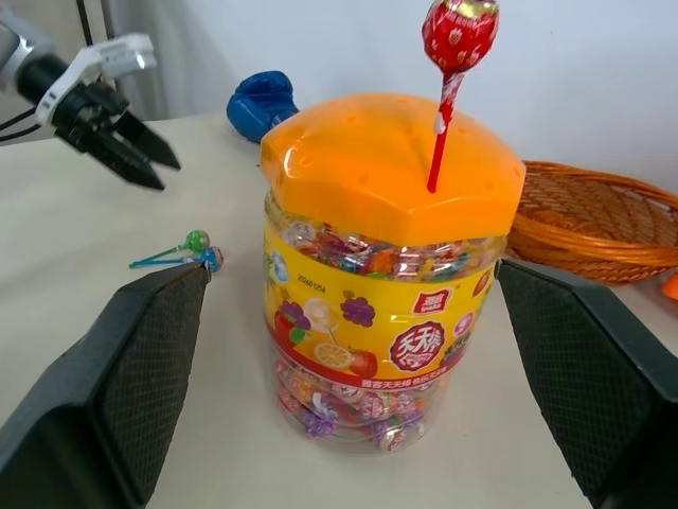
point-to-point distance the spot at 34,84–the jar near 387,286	13.2in
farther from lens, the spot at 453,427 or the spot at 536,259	The spot at 536,259
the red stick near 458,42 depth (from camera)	6.0in
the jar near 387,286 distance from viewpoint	7.7in
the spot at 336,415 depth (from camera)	10.4in
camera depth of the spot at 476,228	7.1in
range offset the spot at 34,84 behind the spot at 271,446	2.1in
